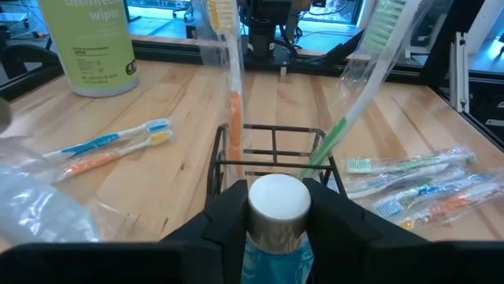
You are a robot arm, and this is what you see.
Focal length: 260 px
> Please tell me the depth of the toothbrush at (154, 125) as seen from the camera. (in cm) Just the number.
33.2
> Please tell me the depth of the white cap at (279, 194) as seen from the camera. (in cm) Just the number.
9.1
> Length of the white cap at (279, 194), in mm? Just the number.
28
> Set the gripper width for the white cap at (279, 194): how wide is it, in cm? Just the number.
1.9
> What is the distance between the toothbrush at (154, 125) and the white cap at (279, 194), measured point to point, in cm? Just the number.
28.1
